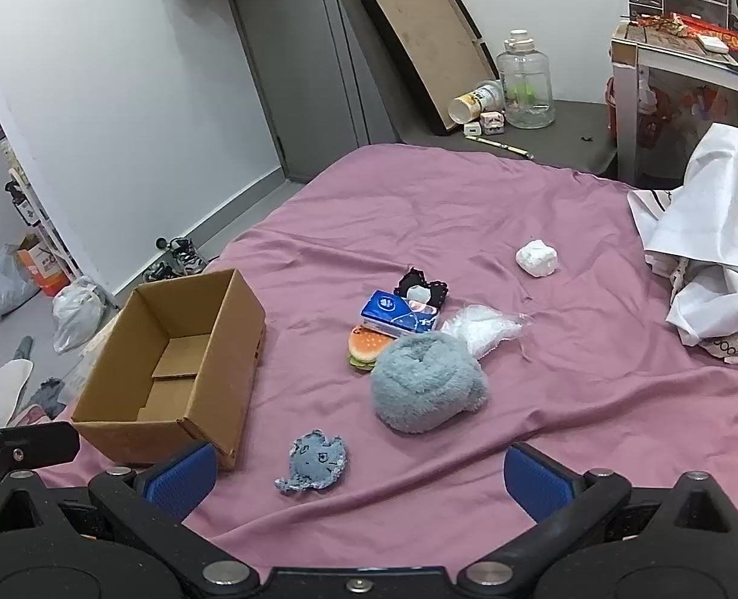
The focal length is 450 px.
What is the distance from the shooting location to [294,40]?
1395mm

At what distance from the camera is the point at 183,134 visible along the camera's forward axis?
1469 millimetres

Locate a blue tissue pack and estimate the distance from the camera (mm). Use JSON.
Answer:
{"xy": [398, 313], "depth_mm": 444}

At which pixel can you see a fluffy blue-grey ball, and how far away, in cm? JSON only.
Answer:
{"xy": [425, 385], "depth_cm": 34.0}

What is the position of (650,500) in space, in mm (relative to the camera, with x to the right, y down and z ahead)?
(59, 40, 72)

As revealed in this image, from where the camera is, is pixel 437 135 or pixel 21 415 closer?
pixel 437 135

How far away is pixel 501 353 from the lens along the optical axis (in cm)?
42.0

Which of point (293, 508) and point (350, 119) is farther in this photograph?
point (350, 119)

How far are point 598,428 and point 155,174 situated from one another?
1.55 metres

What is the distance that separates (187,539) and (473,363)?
328mm

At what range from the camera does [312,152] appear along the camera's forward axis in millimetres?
1741

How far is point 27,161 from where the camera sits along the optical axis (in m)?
1.09

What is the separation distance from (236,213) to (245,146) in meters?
0.28

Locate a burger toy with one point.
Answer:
[366, 346]

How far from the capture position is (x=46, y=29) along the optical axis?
3.032 ft

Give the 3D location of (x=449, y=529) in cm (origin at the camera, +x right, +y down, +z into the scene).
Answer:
(6.3, 17.4, 30.5)

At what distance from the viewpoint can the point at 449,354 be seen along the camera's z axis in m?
0.36

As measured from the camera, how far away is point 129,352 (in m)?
0.47

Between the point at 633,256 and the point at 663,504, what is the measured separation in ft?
1.61

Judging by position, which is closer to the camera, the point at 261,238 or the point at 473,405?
the point at 473,405
